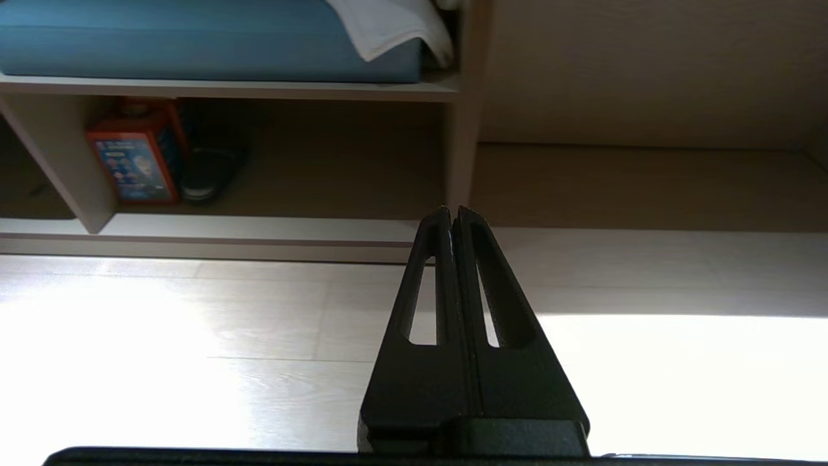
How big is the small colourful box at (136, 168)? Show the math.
Real size ≈ 19.6 cm
Edges: (130, 117), (141, 202)
Size in pixels = √((141 − 130)² + (202 − 117)²) = 86 px
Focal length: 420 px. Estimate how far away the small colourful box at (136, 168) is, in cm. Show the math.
Depth = focal length × real size ÷ size in pixels = 420 × 19.6 ÷ 86 = 95.7 cm
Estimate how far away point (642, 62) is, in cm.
115.3
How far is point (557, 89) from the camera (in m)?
1.212
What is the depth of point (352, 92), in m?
0.691
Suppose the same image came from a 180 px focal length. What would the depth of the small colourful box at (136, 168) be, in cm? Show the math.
Depth = focal length × real size ÷ size in pixels = 180 × 19.6 ÷ 86 = 41.0 cm
